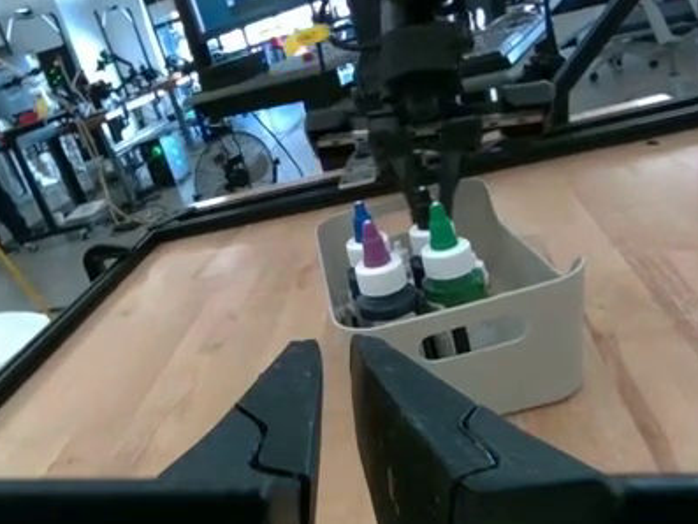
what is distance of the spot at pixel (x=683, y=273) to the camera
44 cm
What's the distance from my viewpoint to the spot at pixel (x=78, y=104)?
390 cm
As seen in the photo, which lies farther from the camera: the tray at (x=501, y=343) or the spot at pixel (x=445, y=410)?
the tray at (x=501, y=343)
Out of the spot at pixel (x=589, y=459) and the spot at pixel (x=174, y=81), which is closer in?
the spot at pixel (x=589, y=459)
